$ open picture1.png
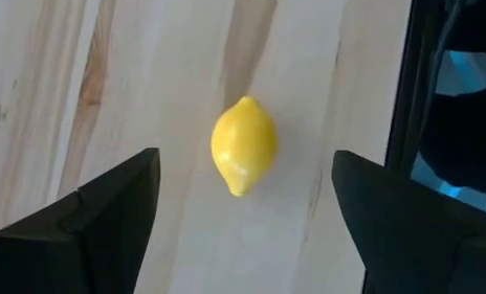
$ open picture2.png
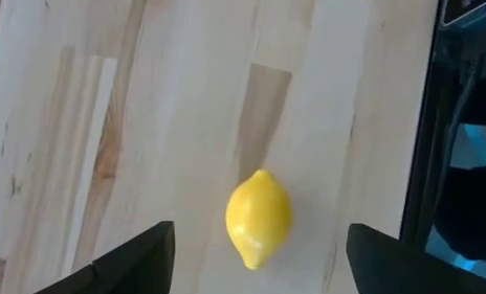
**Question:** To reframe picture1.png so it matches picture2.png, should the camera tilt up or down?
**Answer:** up

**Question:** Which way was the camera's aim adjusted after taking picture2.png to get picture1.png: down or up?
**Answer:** down

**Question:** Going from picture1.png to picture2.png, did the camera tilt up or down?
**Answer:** up

